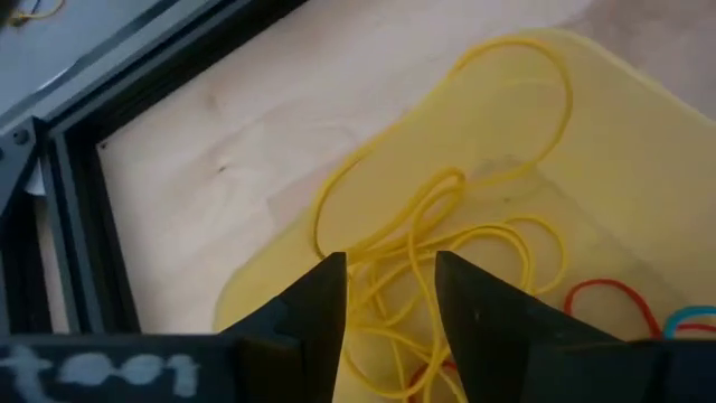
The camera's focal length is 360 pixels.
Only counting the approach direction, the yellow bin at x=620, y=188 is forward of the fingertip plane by 3.6 centimetres.
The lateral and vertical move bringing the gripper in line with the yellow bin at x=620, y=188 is 9.0 centimetres right and 1.4 centimetres up.
